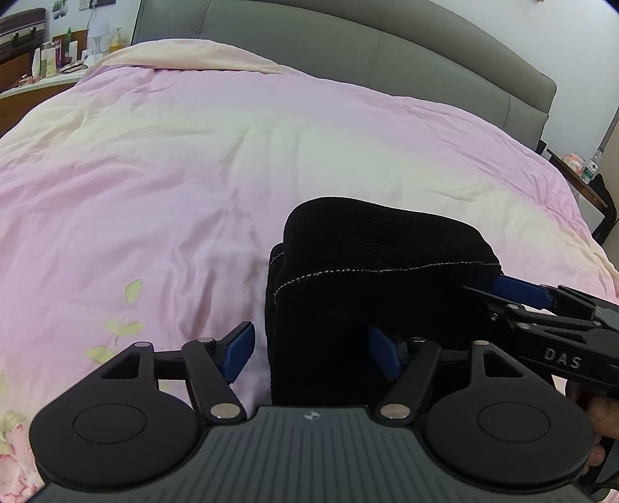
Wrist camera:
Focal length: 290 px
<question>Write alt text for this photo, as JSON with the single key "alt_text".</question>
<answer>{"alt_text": "Gripper jaws near a folded black cloth item with a light stitched line, on a pastel pink and yellow bed"}</answer>
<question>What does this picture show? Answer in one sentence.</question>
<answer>A black gripper with blue-tipped jaws is positioned around a dark fabric item on a bed with a pastel cover and a grey headboard.</answer>
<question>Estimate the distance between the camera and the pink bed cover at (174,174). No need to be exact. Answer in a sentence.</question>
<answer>The z-distance from the camera to the pink bed cover at (174,174) is 0.30 m.</answer>
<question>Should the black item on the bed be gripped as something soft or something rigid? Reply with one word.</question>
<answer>Soft</answer>
